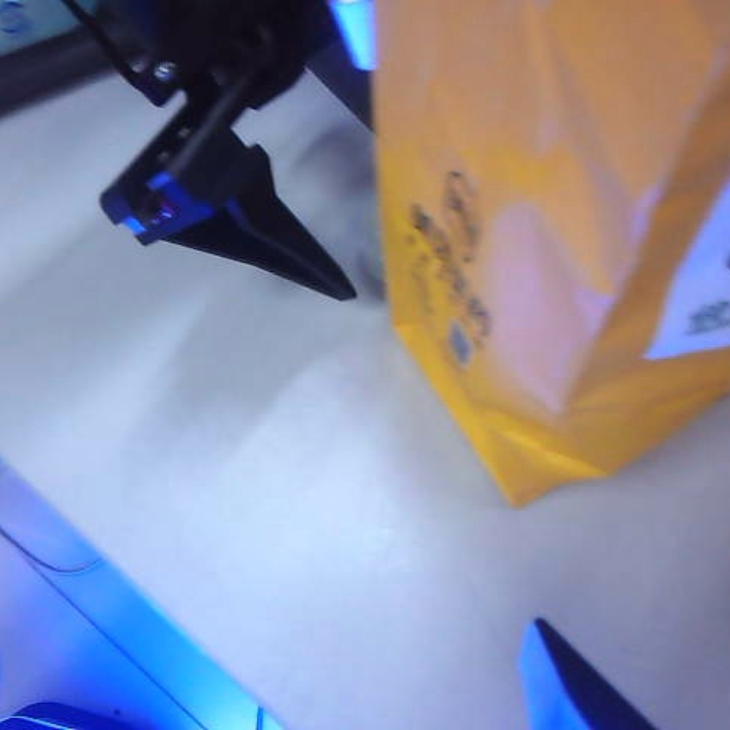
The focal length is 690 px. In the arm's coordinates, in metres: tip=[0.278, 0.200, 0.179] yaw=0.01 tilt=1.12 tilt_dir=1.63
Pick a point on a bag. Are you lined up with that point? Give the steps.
Bag: pixel (590, 160)
Where the gripper would land if lowered vertically: below the picture
Offset right in the picture: about 0.055 m
Offset up in the picture: about 0.073 m
Picture right, in the arm's axes = (cos(yaw), sin(yaw)) = (cos(0.01), sin(0.01)) = (1.000, 0.010)
Picture up, in the arm's axes = (-sin(yaw), cos(yaw)) = (-0.010, 1.000)
Move = offset right * picture right + offset up * picture up = 0.055 * (1.000, 0.010) + 0.073 * (-0.010, 1.000) = (0.054, 0.074) m
Goal = tip + move = (0.278, 0.200) + (0.054, 0.074) = (0.332, 0.274) m
Distance to move = sqrt(0.054^2 + 0.074^2) = 0.092 m
Lined up (within 0.02 m)? 0.092 >= 0.02, so no
